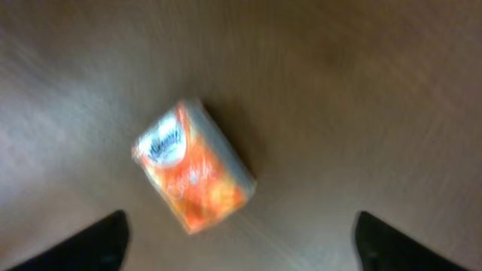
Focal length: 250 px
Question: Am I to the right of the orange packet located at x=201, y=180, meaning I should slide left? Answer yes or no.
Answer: yes

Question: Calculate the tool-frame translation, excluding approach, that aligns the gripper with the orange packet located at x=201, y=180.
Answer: left 24 mm, then down 21 mm

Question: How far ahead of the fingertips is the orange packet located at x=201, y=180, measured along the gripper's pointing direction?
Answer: 59 mm

